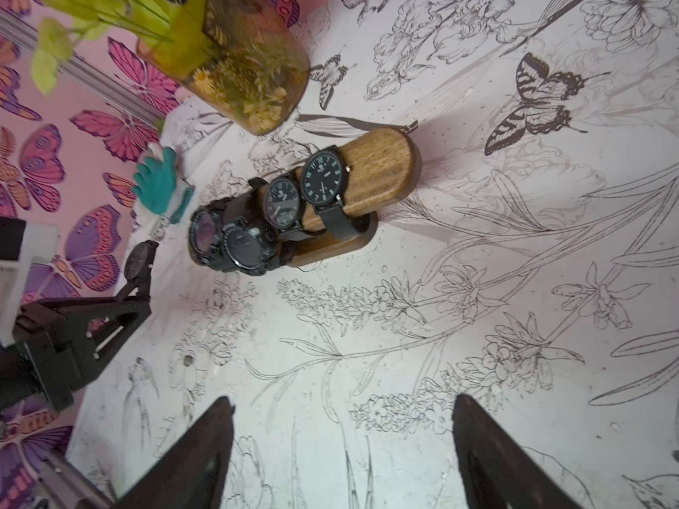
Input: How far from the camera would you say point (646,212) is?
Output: 18 cm.
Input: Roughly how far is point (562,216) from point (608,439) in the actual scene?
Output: 13 cm.
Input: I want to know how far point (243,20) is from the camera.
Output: 34 cm.
